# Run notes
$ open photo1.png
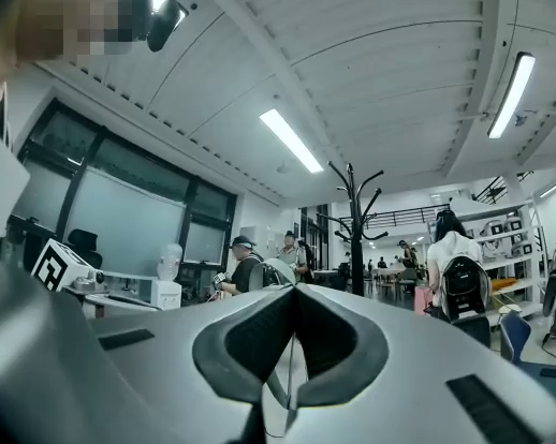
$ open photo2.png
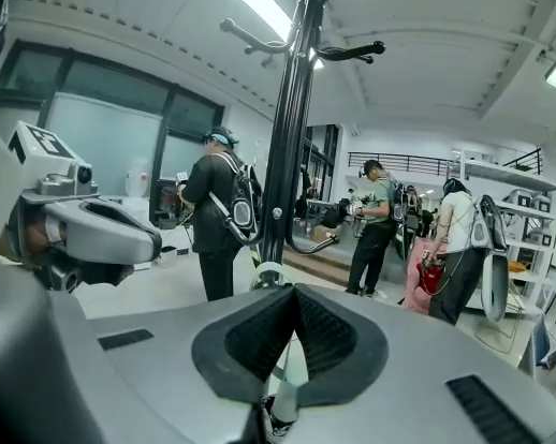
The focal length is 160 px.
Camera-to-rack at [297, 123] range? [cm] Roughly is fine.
Depth: 21 centimetres.
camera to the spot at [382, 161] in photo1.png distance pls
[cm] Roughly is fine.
227 centimetres.
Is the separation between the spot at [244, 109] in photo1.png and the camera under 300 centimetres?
Yes
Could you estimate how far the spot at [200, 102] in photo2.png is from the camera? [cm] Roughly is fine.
Roughly 223 centimetres from the viewpoint.
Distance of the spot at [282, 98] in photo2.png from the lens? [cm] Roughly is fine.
Roughly 20 centimetres from the viewpoint.
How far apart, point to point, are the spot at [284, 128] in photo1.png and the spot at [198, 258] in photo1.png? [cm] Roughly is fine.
Just about 252 centimetres.
